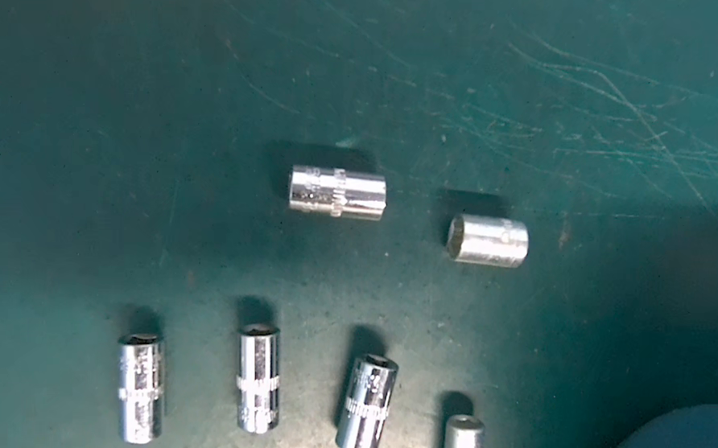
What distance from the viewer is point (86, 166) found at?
0.137 metres

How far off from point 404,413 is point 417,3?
0.109m

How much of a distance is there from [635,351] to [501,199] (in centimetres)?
6.5

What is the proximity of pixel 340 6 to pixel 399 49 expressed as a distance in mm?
19

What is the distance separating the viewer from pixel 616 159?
16.2 centimetres

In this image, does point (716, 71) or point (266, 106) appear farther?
point (716, 71)

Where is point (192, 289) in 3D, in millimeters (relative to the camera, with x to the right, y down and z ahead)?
(-45, 17, 146)

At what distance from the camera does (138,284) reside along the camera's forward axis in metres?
0.143

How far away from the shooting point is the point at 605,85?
158 mm

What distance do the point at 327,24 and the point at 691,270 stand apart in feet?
0.433

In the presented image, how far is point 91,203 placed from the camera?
0.139m

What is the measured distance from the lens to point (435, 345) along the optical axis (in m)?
0.160

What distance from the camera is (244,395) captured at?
0.471 feet

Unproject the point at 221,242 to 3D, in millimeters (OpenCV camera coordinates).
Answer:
(-37, 5, 146)

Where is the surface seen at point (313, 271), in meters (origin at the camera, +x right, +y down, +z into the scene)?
(-0.013, 0.013, 0.151)

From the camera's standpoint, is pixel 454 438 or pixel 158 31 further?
pixel 454 438

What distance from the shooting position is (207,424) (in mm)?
151

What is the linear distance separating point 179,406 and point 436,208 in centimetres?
8.9

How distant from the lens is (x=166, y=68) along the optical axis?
0.137 meters

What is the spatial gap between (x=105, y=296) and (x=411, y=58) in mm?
102
